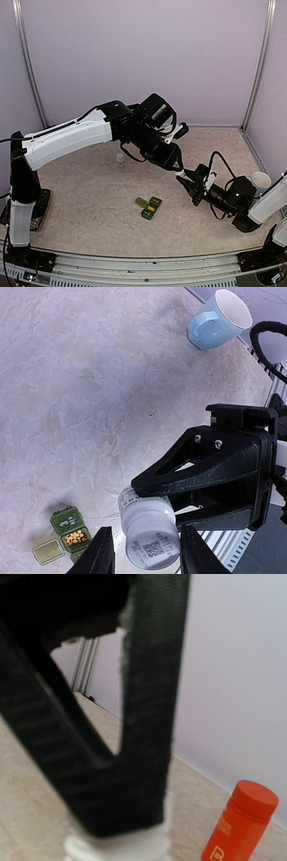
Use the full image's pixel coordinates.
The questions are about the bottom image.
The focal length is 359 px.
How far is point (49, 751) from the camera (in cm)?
6.7
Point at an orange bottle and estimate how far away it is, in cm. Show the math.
Location: (242, 827)
Opposite edges: (218, 819), (259, 839)
Size in pixels = √((259 − 218)² + (839 − 819)²) = 46 px
Actual size ≈ 5.1 cm
Distance from the camera = focal length × actual size ÷ size in pixels = 359 × 5.1 ÷ 46 = 39.8 cm
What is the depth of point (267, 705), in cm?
60.5
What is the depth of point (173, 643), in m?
0.063
